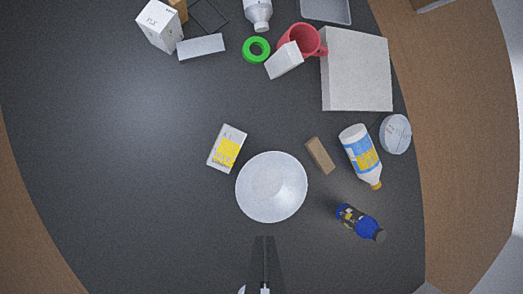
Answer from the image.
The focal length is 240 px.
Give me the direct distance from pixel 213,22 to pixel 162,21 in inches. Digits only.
6.4
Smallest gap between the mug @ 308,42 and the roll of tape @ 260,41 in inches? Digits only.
0.8
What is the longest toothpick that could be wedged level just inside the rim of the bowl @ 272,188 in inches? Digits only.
5.8
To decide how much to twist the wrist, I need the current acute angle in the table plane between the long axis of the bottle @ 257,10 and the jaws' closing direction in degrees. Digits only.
81
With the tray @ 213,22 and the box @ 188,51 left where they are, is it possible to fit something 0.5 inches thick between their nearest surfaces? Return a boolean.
false
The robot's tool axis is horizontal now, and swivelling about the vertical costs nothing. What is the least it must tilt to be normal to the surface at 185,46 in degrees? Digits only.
90
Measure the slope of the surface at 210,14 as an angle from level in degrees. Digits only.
0
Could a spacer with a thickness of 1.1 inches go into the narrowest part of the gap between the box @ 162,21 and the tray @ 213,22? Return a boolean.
true
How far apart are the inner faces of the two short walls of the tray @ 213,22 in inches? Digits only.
3.2
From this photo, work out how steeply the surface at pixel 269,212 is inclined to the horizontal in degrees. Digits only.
50
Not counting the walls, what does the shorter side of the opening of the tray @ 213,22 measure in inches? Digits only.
1.9
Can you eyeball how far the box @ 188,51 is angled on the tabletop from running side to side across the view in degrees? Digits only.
13
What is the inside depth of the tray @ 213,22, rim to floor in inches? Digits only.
0.3
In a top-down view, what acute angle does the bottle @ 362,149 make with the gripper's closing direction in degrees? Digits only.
59
